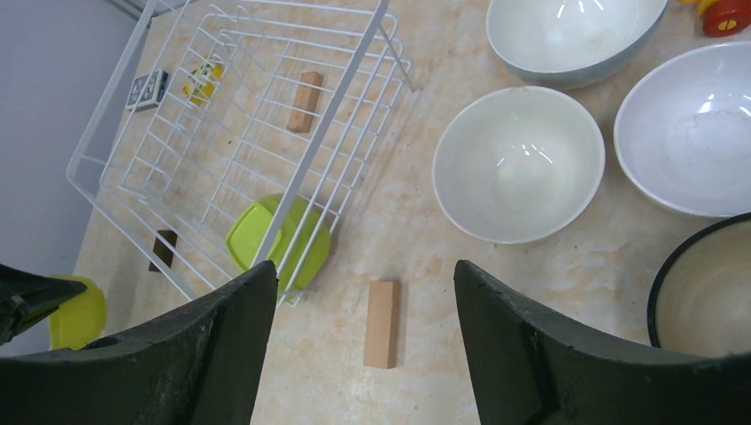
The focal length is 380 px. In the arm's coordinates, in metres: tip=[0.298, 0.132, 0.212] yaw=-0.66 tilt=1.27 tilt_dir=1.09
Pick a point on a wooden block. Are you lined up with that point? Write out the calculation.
Wooden block: pixel (382, 325)
Spot straight below the gripper: (491, 313)
Gap right in the image: about -0.094 m
Gap up in the image: about -0.007 m
Image right, in the arm's axes = (cos(yaw), sin(yaw)) = (cos(-0.66), sin(-0.66)) = (0.790, -0.613)
Image up, in the arm's axes = (-sin(yaw), cos(yaw)) = (0.613, 0.790)
Move = gap right * image right + gap up * image up = -0.094 * (0.790, -0.613) + (-0.007) * (0.613, 0.790) = (-0.079, 0.052) m
New position = tip + move = (0.298, 0.132) + (-0.079, 0.052) = (0.219, 0.184) m
Length of the move = sqrt((-0.079)^2 + 0.052^2) = 0.095 m
Lined up (within 0.02 m)? 0.095 >= 0.02, so no
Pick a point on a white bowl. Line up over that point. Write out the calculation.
White bowl: pixel (520, 152)
Spot straight below the gripper: (491, 313)
Gap right in the image: about 0.041 m
Gap up in the image: about 0.130 m
Image right, in the arm's axes = (cos(yaw), sin(yaw)) = (cos(-0.66), sin(-0.66)) = (0.790, -0.613)
Image up, in the arm's axes = (-sin(yaw), cos(yaw)) = (0.613, 0.790)
Move = gap right * image right + gap up * image up = 0.041 * (0.790, -0.613) + 0.130 * (0.613, 0.790) = (0.112, 0.078) m
New position = tip + move = (0.298, 0.132) + (0.112, 0.078) = (0.410, 0.210) m
Length of the move = sqrt(0.112^2 + 0.078^2) = 0.136 m
Lined up before moving (within 0.02 m)? 0.136 >= 0.02, so no
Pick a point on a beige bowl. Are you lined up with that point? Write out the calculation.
Beige bowl: pixel (700, 296)
Spot straight below the gripper: (491, 313)
Gap right in the image: about 0.132 m
Gap up in the image: about 0.001 m
Image right, in the arm's axes = (cos(yaw), sin(yaw)) = (cos(-0.66), sin(-0.66)) = (0.790, -0.613)
Image up, in the arm's axes = (-sin(yaw), cos(yaw)) = (0.613, 0.790)
Move = gap right * image right + gap up * image up = 0.132 * (0.790, -0.613) + 0.001 * (0.613, 0.790) = (0.105, -0.080) m
New position = tip + move = (0.298, 0.132) + (0.105, -0.080) = (0.403, 0.052) m
Length of the move = sqrt(0.105^2 + (-0.080)^2) = 0.132 m
Lined up (within 0.02 m)? 0.132 >= 0.02, so no
